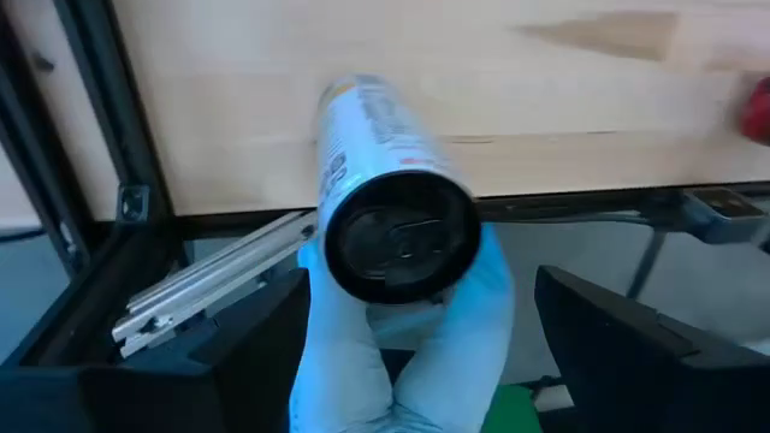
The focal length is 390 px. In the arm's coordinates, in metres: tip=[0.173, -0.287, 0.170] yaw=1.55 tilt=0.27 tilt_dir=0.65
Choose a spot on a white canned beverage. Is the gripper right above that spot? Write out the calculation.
White canned beverage: pixel (400, 224)
Going straight down, the gripper lands at: (399, 223)
Offset right in the image ≈ 0.000 m
Offset up in the image ≈ 0.000 m
Image right, in the arm's axes = (cos(yaw), sin(yaw)) = (cos(1.55), sin(1.55)) = (0.021, 1.000)
Image up, in the arm's axes = (-sin(yaw), cos(yaw)) = (-1.000, 0.021)
Move = offset right * image right + offset up * image up = 0.000 * (0.021, 1.000) + 0.000 * (-1.000, 0.021) = (0.000, 0.000) m
Target = tip + move = (0.173, -0.287) + (0.000, 0.000) = (0.173, -0.287) m
Distance to move = sqrt(0.000^2 + 0.000^2) = 0.000 m
Lined up (within 0.02 m)? 0.000 < 0.02, so yes
